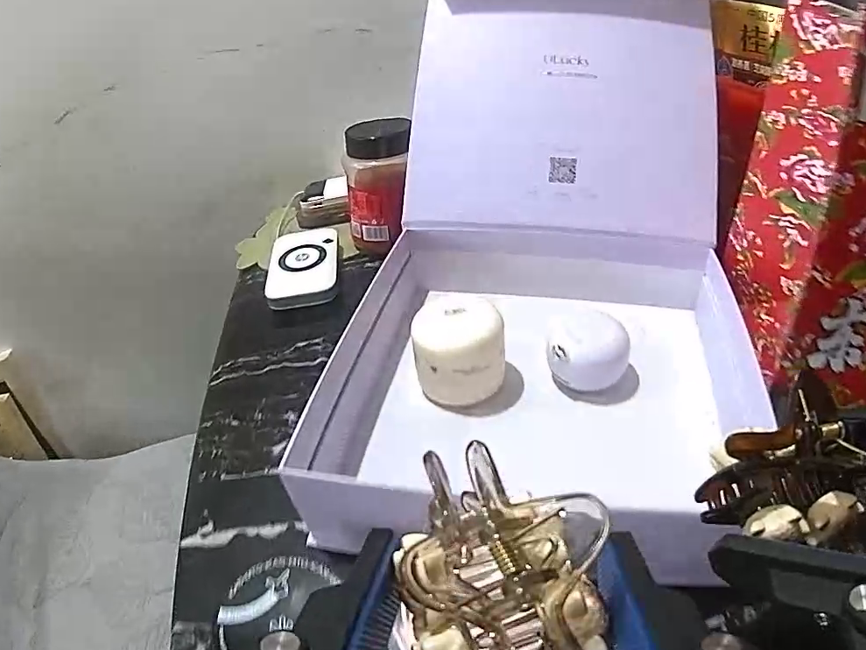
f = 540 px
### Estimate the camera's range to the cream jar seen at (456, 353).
around 28.9 cm

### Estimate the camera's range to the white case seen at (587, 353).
around 30.0 cm

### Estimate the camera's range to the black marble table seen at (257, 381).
around 34.2 cm

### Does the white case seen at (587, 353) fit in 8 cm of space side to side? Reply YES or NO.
YES

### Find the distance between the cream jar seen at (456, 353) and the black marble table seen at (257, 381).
around 15.2 cm

